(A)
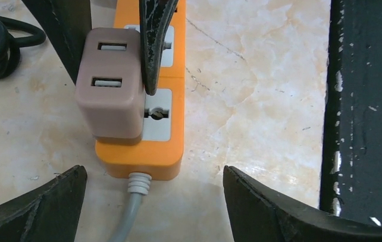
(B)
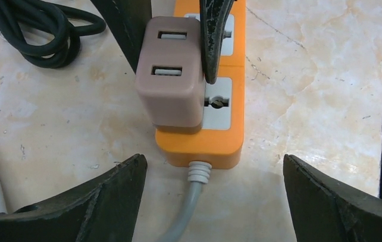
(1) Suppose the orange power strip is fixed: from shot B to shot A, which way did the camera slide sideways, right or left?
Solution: right
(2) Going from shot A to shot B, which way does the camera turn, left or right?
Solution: left
